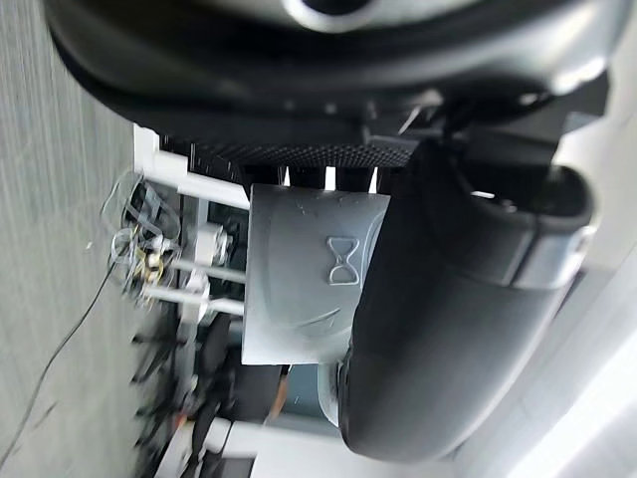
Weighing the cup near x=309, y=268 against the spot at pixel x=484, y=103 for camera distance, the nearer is the spot at pixel x=484, y=103.
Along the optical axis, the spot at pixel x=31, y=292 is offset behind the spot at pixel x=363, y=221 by 958 mm.
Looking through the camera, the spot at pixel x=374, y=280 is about 62 mm away.
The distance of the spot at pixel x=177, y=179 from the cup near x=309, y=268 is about 1701 mm.
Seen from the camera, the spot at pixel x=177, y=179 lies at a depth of 1552 mm.
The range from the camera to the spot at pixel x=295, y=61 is 41 mm.
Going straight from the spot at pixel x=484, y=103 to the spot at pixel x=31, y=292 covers 1508 mm.
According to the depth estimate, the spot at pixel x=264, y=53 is 40 mm from the camera.
